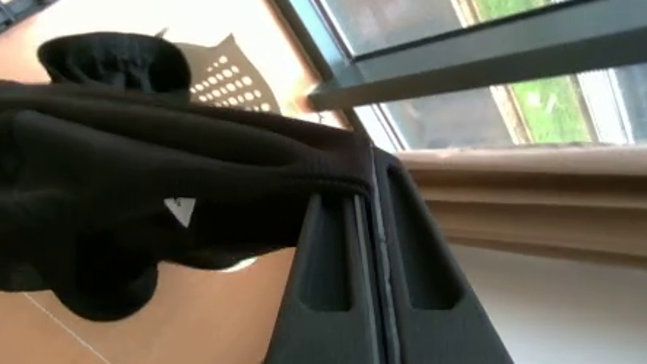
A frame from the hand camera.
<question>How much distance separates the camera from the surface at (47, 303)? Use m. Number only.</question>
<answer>0.964</answer>
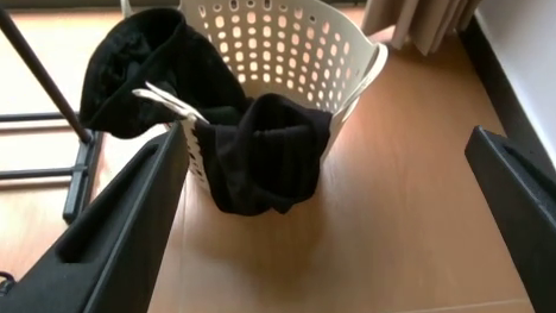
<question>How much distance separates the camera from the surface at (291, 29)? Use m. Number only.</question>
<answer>0.735</answer>
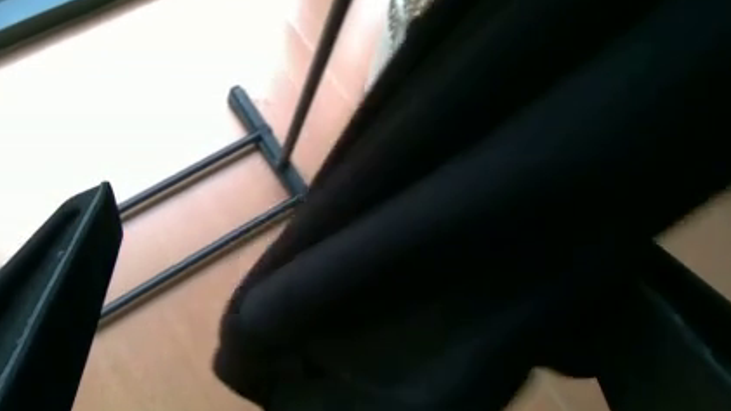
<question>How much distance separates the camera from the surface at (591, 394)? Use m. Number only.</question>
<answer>1.188</answer>
